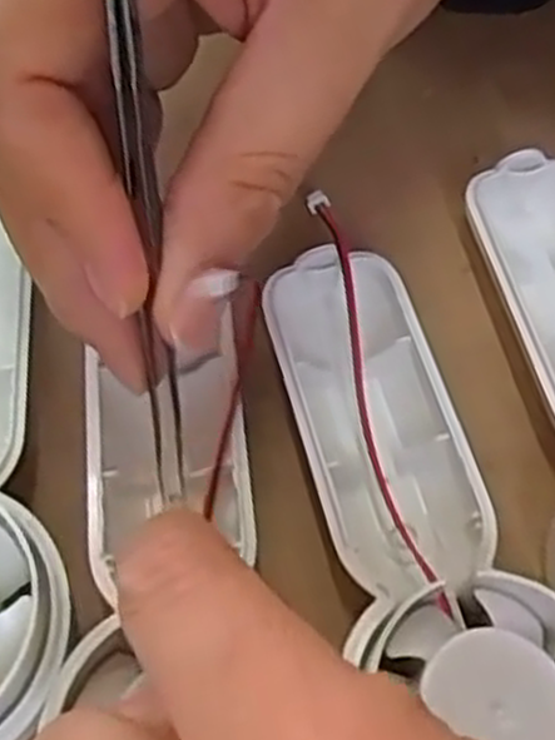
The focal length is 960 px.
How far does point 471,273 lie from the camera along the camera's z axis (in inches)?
8.73

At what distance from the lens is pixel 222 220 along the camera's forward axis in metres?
0.15

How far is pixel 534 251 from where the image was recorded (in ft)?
0.74

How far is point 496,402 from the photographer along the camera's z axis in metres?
0.21

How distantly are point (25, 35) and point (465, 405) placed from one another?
126 mm

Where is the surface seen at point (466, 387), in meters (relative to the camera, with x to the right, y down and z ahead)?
(0.040, 0.002, 0.212)

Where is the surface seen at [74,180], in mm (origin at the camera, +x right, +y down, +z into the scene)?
(-29, -27, 134)

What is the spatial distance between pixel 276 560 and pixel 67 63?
0.346 feet

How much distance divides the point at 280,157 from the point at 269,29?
2.1 cm

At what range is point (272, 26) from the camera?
14.8 centimetres

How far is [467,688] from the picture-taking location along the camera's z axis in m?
0.16

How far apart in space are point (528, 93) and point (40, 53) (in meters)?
0.16

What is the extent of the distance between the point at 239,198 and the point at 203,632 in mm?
64

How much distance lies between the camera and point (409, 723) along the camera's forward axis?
0.368 feet

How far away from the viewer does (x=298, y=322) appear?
20.8 cm

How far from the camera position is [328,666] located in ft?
0.39

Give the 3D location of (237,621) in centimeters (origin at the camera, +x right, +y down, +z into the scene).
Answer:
(-0.5, 3.0, 12.5)

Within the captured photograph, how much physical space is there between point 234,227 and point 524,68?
0.424ft
